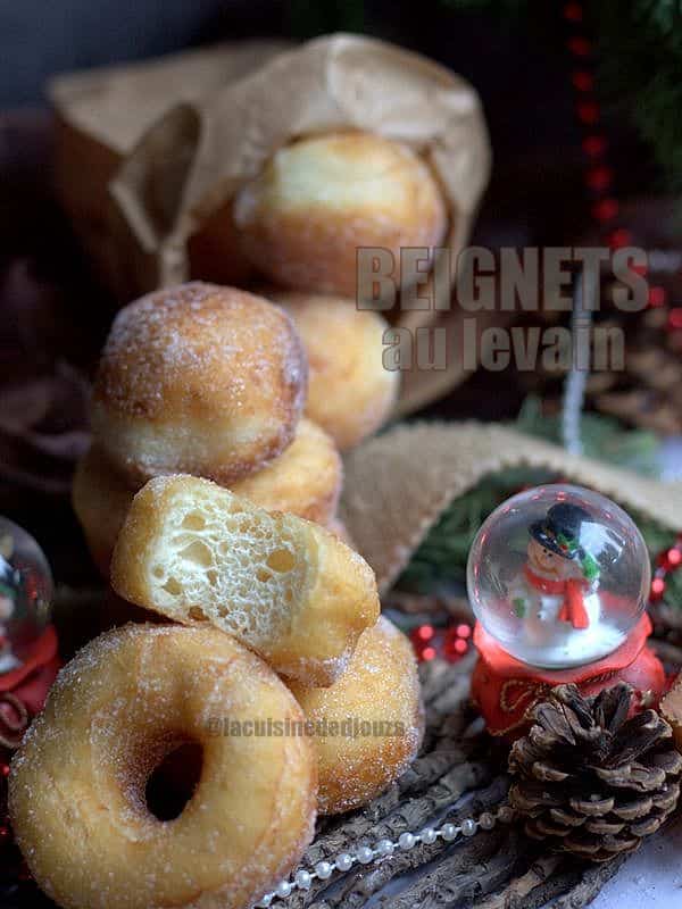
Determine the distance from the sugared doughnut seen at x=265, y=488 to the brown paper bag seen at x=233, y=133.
As the crow flies, the sugared doughnut seen at x=265, y=488 to the brown paper bag seen at x=233, y=133 is 15.3cm.
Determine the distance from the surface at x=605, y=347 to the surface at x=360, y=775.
As the crow flies, the surface at x=605, y=347 to the surface at x=360, y=775 is 27.5cm.
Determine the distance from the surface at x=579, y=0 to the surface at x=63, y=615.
As the crow flies, the surface at x=579, y=0 to the surface at x=63, y=615 is 30.6cm.
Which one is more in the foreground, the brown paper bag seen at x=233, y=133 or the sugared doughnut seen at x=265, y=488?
The nearer to the camera, of the brown paper bag seen at x=233, y=133 and the sugared doughnut seen at x=265, y=488, is the sugared doughnut.
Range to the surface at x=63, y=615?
The surface at x=63, y=615 is at a depth of 55.1cm.
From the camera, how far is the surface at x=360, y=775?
The range from the camera to the surface at x=360, y=775 is 46.7cm.
